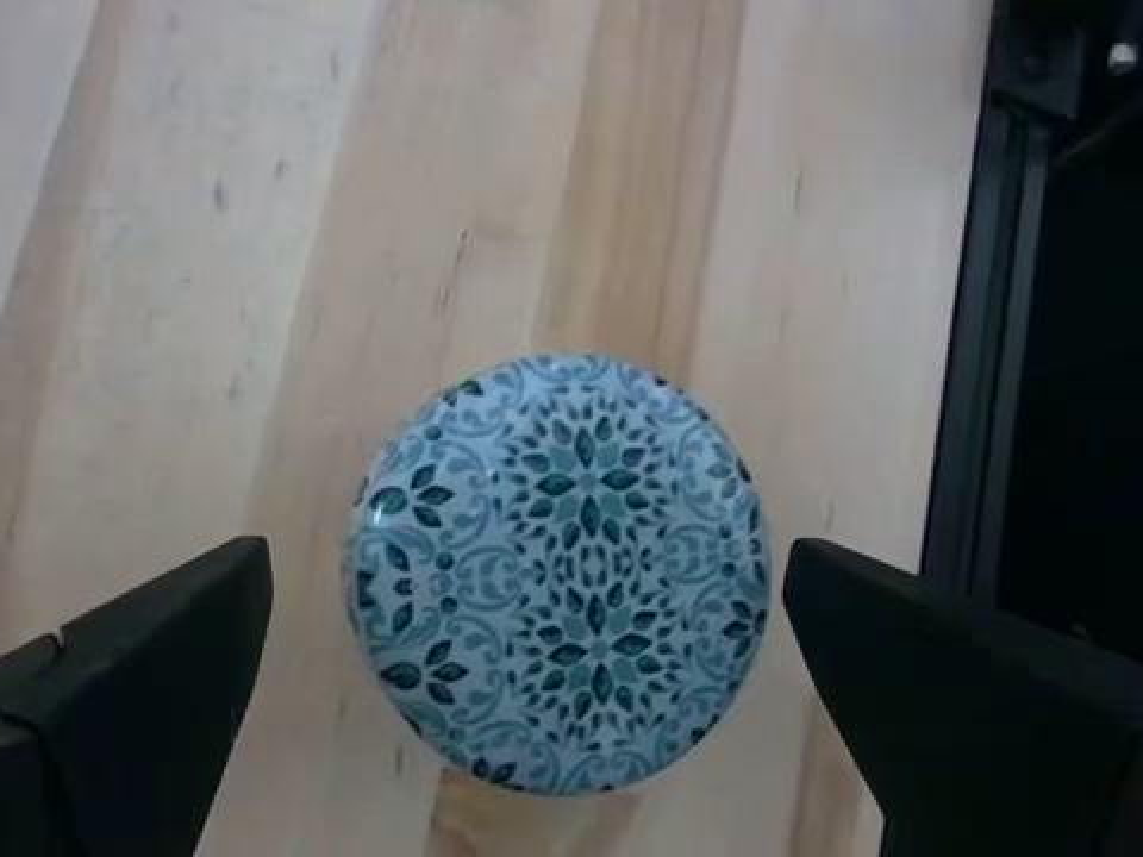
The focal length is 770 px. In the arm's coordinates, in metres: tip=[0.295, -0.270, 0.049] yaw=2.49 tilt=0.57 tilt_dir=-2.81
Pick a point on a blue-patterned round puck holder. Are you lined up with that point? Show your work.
Blue-patterned round puck holder: at (565, 572)
Going straight down, the gripper lands at: (535, 570)
Gap right in the picture ≈ -0.001 m
Gap up in the picture ≈ 0.000 m
Picture right, in the arm's axes = (cos(yaw), sin(yaw)) = (cos(2.49), sin(2.49)) = (-0.795, 0.606)
Picture up, in the arm's axes = (-sin(yaw), cos(yaw)) = (-0.606, -0.795)
Move = gap right * picture right + gap up * picture up = -0.001 * (-0.795, 0.606) + 0.000 * (-0.606, -0.795) = (0.001, -0.001) m
New position = tip + move = (0.295, -0.270) + (0.001, -0.001) = (0.296, -0.271) m
Distance to move = sqrt(0.001^2 + (-0.001)^2) = 0.001 m
Lined up (within 0.02 m)? 0.001 < 0.02, so yes
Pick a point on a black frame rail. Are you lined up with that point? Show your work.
Black frame rail: at (994, 313)
Going straight down, the gripper lands at: (535, 570)
Gap right in the picture ≈ 0.121 m
Gap up in the picture ≈ 0.054 m
Picture right, in the arm's axes = (cos(yaw), sin(yaw)) = (cos(2.49), sin(2.49)) = (-0.795, 0.606)
Picture up, in the arm's axes = (-sin(yaw), cos(yaw)) = (-0.606, -0.795)
Move = gap right * picture right + gap up * picture up = 0.121 * (-0.795, 0.606) + 0.054 * (-0.606, -0.795) = (-0.129, 0.030) m
New position = tip + move = (0.295, -0.270) + (-0.129, 0.030) = (0.166, -0.240) m
Distance to move = sqrt((-0.129)^2 + 0.030^2) = 0.132 m
Lined up (within 0.02 m)? 0.132 >= 0.02, so no
